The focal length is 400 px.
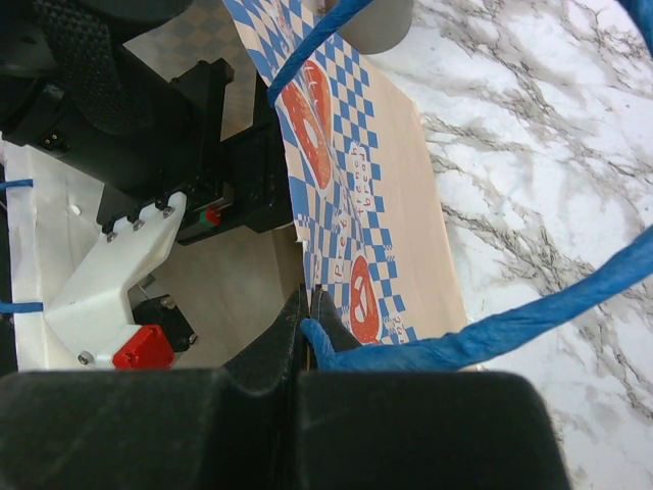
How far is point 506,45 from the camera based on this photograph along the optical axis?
0.47 meters

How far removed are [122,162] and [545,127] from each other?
0.44m

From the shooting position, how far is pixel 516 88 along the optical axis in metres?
0.46

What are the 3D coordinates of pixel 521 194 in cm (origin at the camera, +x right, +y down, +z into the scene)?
(21.0, -5.7, 43.5)

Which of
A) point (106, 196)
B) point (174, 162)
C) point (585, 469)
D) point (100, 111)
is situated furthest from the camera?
point (585, 469)

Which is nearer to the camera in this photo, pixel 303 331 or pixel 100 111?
pixel 303 331

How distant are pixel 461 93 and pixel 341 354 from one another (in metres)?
0.45

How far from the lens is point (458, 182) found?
0.44 m

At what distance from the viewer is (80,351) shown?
0.537 ft

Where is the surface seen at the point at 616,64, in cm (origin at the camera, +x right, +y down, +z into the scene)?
(33.3, -21.1, 45.8)

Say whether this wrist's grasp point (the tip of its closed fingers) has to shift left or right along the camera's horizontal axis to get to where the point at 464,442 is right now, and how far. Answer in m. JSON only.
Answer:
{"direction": "right", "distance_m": 0.016}

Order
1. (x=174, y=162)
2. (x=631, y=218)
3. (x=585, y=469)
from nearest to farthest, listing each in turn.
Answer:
(x=174, y=162), (x=585, y=469), (x=631, y=218)

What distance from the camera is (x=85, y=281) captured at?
167mm

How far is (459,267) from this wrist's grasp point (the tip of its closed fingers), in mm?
309

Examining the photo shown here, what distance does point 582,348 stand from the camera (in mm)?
399

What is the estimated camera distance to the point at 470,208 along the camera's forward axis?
0.43m

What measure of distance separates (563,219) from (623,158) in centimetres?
10.0

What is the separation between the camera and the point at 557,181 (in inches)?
17.13

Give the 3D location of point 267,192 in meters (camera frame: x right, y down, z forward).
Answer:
(-0.026, -0.023, 0.169)

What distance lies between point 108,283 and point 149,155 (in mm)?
58

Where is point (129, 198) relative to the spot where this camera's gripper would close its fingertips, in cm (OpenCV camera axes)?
(-9.0, -4.3, 4.2)

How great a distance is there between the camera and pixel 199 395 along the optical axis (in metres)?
0.03

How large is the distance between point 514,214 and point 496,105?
131 millimetres

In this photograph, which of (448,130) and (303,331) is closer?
(303,331)

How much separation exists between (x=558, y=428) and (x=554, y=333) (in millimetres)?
91

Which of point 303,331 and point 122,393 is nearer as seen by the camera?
point 122,393

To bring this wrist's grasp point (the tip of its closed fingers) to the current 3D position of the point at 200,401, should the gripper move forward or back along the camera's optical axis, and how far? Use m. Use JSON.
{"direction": "back", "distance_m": 0.115}
